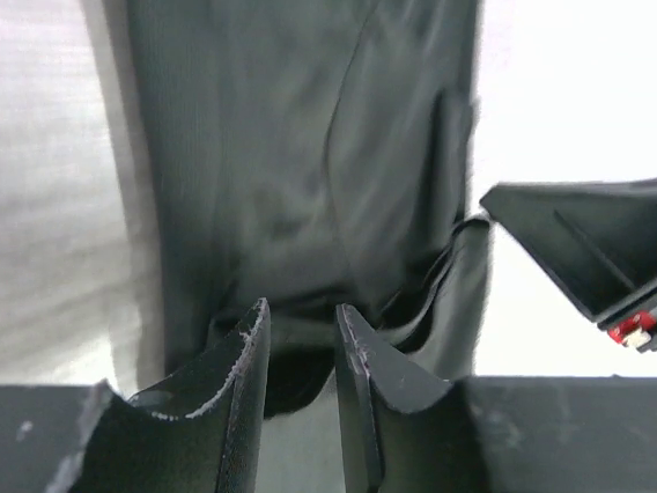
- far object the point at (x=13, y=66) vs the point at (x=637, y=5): point at (x=637, y=5)
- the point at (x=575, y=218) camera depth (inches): 8.4
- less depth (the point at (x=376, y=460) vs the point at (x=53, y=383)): point at (x=376, y=460)
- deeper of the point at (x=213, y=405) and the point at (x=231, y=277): point at (x=231, y=277)
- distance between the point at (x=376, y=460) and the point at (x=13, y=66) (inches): 4.9
